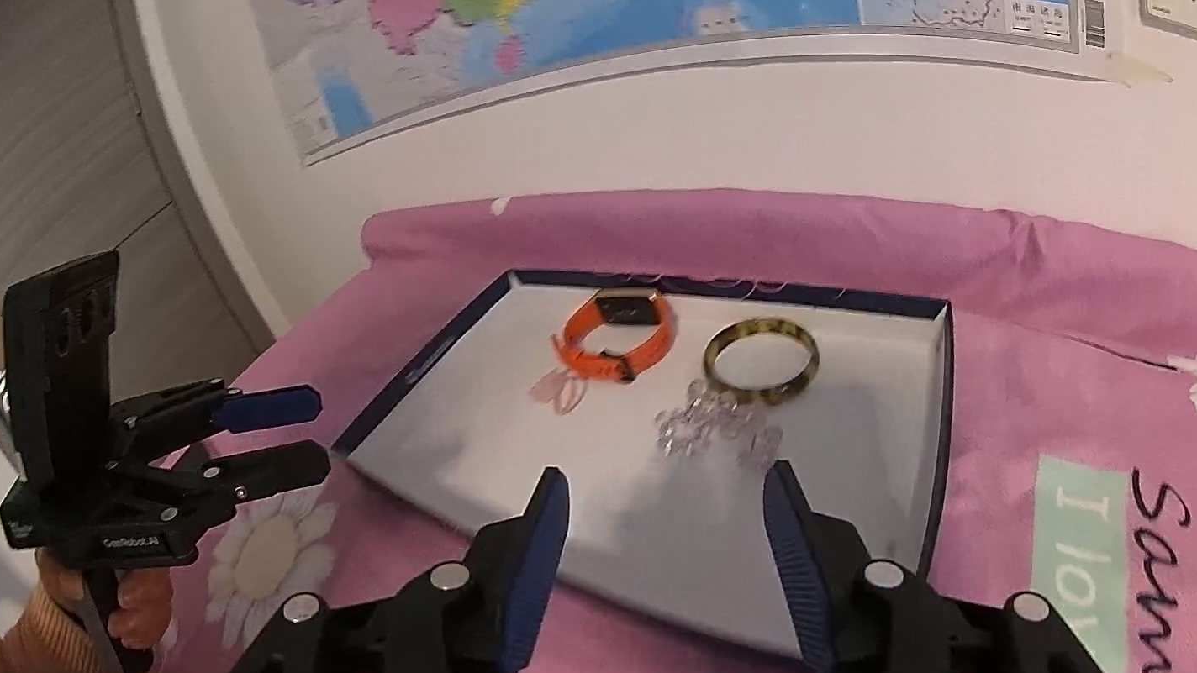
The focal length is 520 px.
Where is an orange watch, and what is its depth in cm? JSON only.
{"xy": [625, 307], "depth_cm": 31.6}
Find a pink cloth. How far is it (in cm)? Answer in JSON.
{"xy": [1069, 318], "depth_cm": 25.5}
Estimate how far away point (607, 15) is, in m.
0.31
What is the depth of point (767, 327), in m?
0.29
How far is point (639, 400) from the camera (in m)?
0.27
